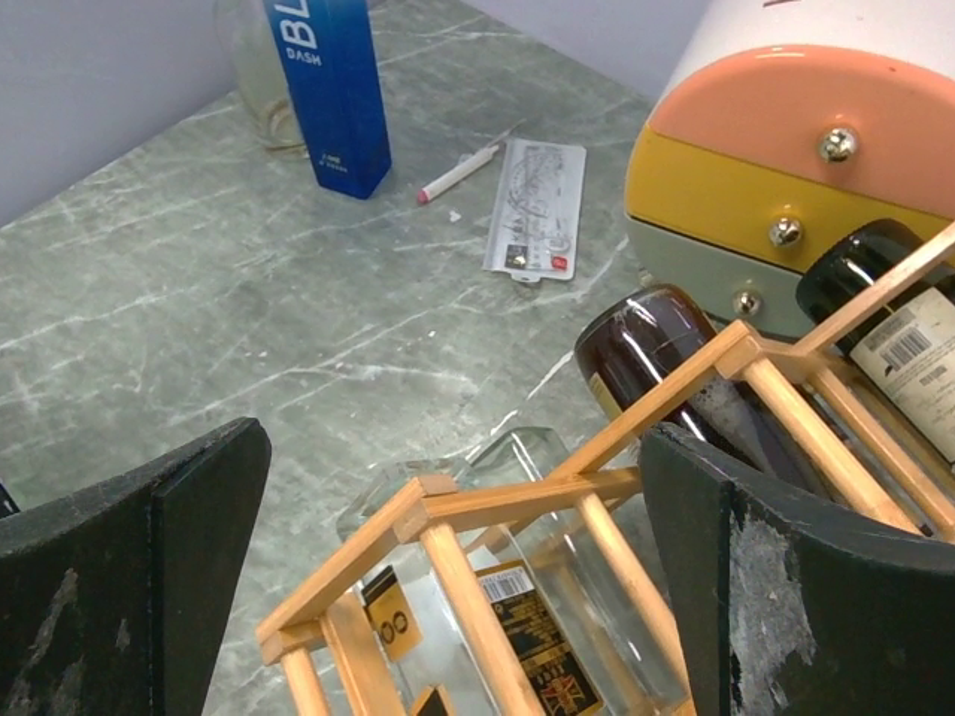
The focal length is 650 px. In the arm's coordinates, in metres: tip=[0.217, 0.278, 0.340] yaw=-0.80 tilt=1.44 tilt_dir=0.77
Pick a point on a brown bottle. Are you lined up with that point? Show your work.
Brown bottle: at (646, 343)
Where the gripper would land, going straight down: (465, 554)
Gap right in the picture ~ 0.089 m
Gap up in the picture ~ 0.119 m
Picture right, in the arm's axes = (cos(yaw), sin(yaw)) = (cos(-0.80), sin(-0.80)) = (0.697, -0.717)
Picture up, in the arm's axes = (-sin(yaw), cos(yaw)) = (0.717, 0.697)
Move = gap right * picture right + gap up * picture up = 0.089 * (0.697, -0.717) + 0.119 * (0.717, 0.697) = (0.147, 0.019) m
Target = tip + move = (0.217, 0.278) + (0.147, 0.019) = (0.364, 0.297) m
Length of the move = sqrt(0.147**2 + 0.019**2) = 0.148 m
Lined up (within 0.02 m)? 0.148 >= 0.02, so no
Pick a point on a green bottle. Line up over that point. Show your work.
Green bottle: at (936, 358)
Where the gripper would land, going straight down: (465, 554)
Gap right in the picture ~ 0.244 m
Gap up in the picture ~ 0.116 m
Picture right, in the arm's axes = (cos(yaw), sin(yaw)) = (cos(-0.80), sin(-0.80)) = (0.697, -0.717)
Picture up, in the arm's axes = (-sin(yaw), cos(yaw)) = (0.717, 0.697)
Move = gap right * picture right + gap up * picture up = 0.244 * (0.697, -0.717) + 0.116 * (0.717, 0.697) = (0.253, -0.094) m
Target = tip + move = (0.217, 0.278) + (0.253, -0.094) = (0.470, 0.184) m
Length of the move = sqrt(0.253**2 + (-0.094)**2) = 0.270 m
Lined up before the move (within 0.02 m)? 0.270 >= 0.02, so no
